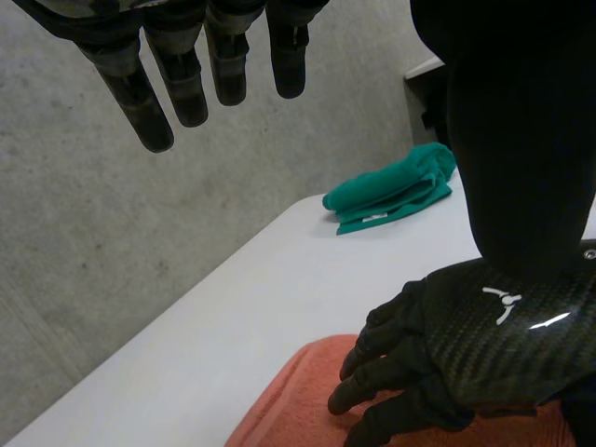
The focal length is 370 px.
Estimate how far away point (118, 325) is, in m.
0.633
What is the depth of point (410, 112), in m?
1.680
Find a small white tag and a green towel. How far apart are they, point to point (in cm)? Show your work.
Small white tag: pixel (384, 214), depth ≈ 63.6 cm
Green towel: pixel (373, 199), depth ≈ 64.8 cm
Offset in the image plane ≈ 3.1 cm
Depth offset = 64.8 - 63.6 = 1.2 cm
Straight-line distance = √(offset in the image plane² + depth offset²) = √(3.1² + 1.2²) = 3.3 cm
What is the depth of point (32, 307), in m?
0.543
